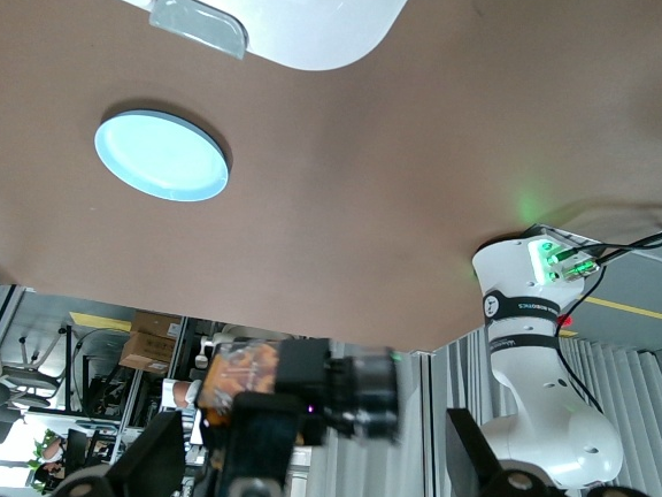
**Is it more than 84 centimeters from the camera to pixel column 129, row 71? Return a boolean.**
false

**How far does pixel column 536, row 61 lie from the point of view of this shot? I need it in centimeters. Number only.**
48

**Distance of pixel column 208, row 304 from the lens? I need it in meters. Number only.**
1.15

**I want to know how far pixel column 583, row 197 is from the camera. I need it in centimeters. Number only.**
67

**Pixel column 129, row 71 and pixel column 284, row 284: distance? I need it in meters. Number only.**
0.58

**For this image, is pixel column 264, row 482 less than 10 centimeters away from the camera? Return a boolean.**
false

